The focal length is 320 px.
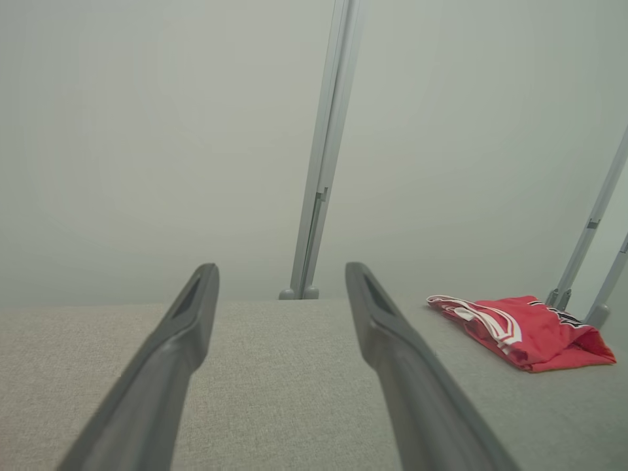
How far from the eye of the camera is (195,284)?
0.291 ft

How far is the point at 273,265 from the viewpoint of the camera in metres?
0.768

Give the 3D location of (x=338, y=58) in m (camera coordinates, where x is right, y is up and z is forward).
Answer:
(0.049, 0.360, 0.668)

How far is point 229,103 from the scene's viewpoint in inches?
24.34

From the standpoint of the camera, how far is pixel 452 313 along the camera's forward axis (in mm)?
498

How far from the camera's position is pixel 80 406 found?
234 mm

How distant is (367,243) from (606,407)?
0.560 meters

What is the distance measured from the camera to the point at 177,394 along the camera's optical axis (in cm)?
6.7

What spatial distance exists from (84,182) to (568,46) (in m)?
1.196

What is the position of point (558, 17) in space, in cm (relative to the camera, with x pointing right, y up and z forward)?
(60.5, 54.1, 82.5)

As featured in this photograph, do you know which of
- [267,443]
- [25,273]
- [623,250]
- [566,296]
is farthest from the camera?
[566,296]

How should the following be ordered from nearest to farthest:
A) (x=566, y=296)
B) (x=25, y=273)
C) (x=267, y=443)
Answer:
1. (x=267, y=443)
2. (x=25, y=273)
3. (x=566, y=296)

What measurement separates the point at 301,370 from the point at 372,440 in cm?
9.4

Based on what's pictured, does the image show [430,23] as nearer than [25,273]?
No

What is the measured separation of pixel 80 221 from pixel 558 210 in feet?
4.364

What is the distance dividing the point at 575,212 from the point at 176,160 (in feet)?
4.069

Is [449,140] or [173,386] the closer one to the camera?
[173,386]

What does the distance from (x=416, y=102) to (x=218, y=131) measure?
457 mm

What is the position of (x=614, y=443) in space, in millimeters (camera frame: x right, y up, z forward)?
(296, -204, 309)

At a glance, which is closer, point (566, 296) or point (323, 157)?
point (323, 157)

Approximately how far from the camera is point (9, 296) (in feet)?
1.856

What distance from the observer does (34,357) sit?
0.278 metres

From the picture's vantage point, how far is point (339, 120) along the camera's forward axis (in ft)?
2.338
